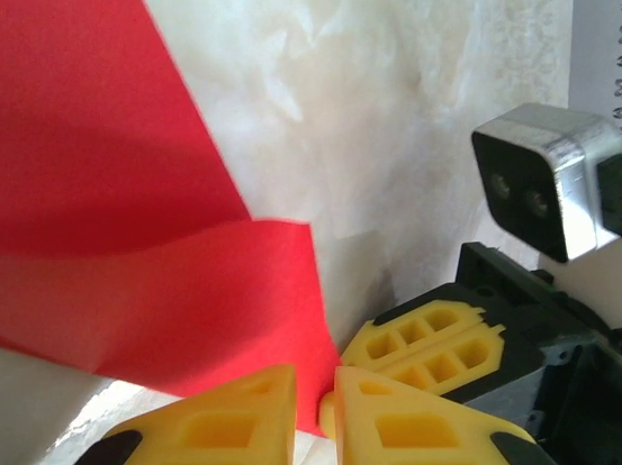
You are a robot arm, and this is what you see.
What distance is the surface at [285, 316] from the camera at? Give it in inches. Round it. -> 5
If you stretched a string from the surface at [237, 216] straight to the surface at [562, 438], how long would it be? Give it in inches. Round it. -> 5
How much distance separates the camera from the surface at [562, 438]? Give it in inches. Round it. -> 5
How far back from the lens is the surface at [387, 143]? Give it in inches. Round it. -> 7
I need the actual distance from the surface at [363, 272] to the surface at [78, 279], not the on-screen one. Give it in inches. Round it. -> 4
